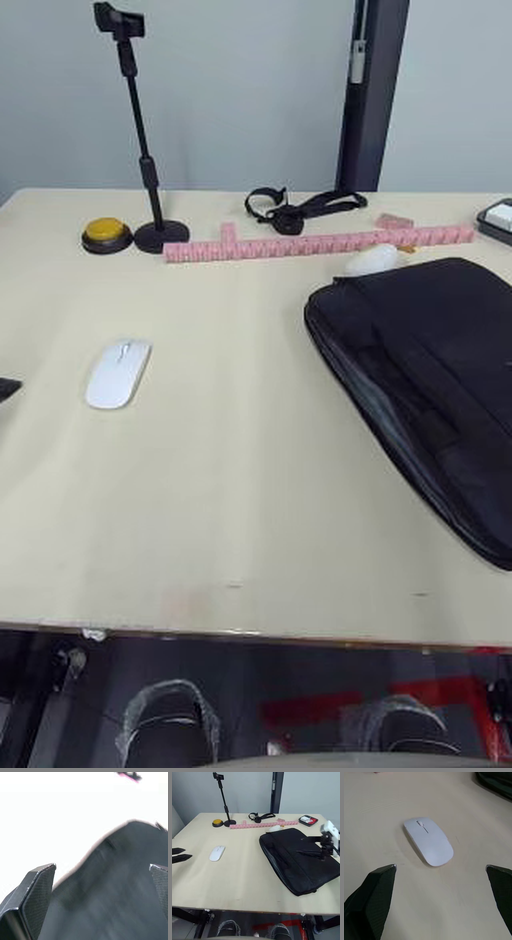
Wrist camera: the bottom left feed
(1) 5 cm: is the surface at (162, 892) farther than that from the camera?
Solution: Yes
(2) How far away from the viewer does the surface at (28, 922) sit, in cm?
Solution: Approximately 6.3 cm.
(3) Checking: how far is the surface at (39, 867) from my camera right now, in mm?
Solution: About 87 mm from the camera.
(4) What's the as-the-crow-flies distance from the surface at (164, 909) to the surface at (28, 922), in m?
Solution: Around 0.078 m, point to point.
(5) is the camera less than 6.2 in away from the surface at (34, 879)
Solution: Yes
